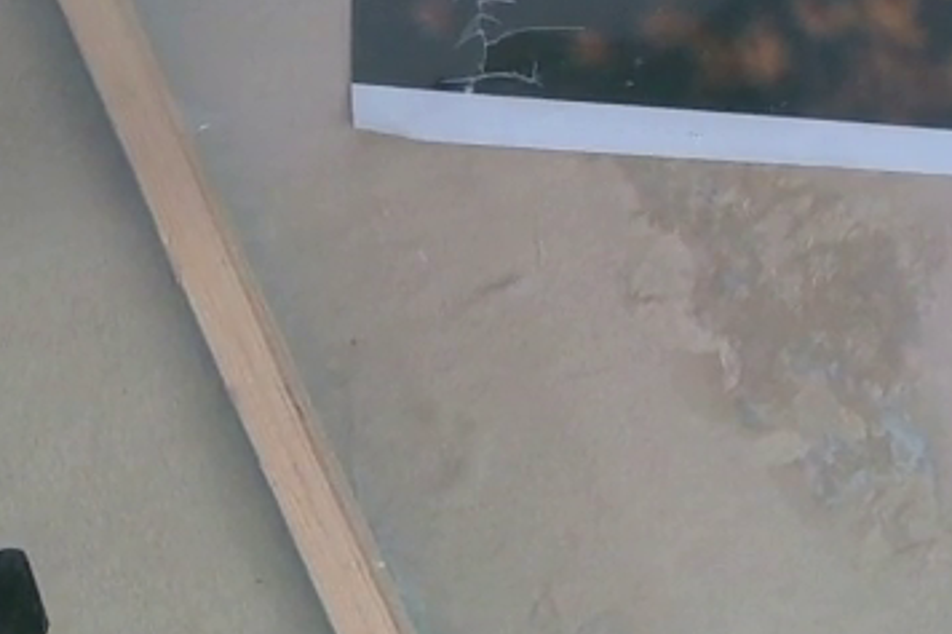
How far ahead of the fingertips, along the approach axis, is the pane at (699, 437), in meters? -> 0.176
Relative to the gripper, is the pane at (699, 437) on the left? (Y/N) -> N.
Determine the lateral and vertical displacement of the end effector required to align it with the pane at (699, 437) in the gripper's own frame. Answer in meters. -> right: 0.054, then down: 0.112
